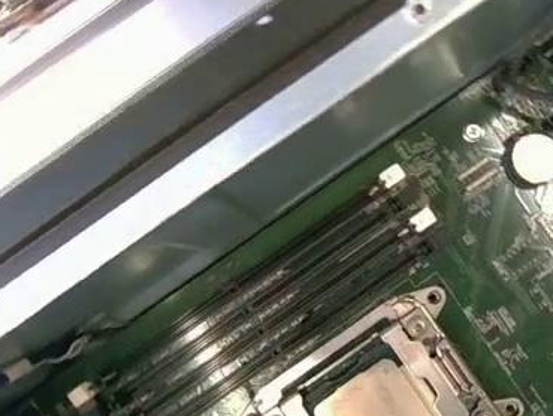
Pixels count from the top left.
Q: What is the Euclidean distance between pixel <441, 132> and pixel <550, 412> (cm)?
A: 12.3 cm
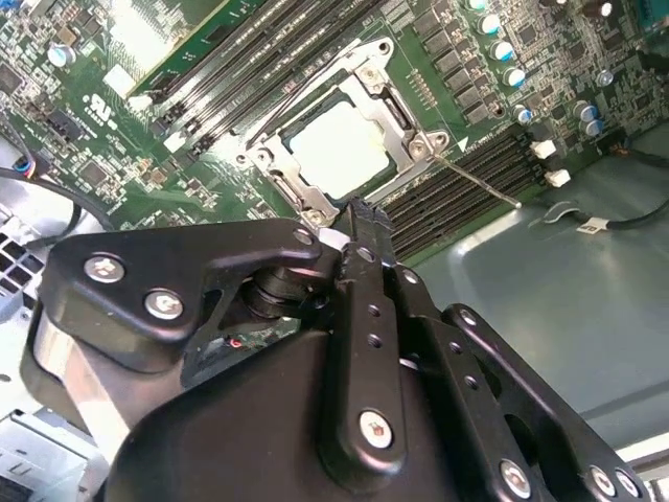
Q: What is the Euclidean distance between pixel <375, 48> and pixel <245, 370> (cm)?
A: 17.7 cm
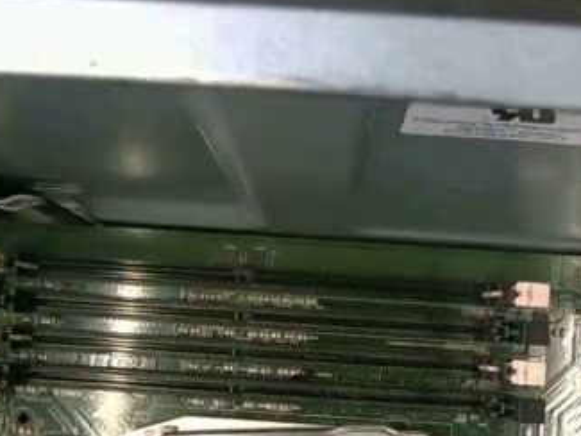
Q: What is the Euclidean distance between pixel <54, 227> and pixel <522, 335> (cm)?
A: 13.4 cm
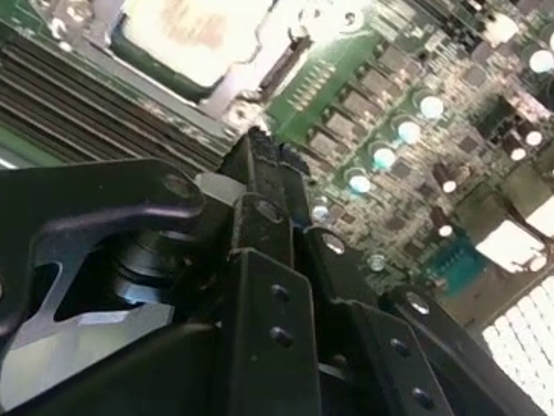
Q: What is the Euclidean distance between pixel <8, 49> and pixel <539, 70> (cm)?
A: 19.3 cm
